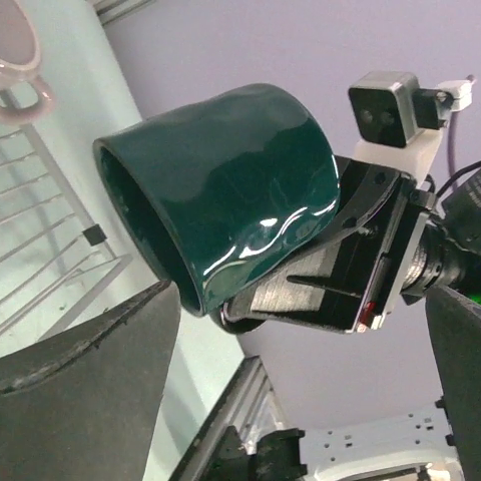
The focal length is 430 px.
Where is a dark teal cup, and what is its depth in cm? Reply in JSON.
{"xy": [219, 174], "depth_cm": 16.5}
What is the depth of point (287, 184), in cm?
17.8
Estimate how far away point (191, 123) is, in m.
0.174
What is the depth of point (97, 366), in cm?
9.1
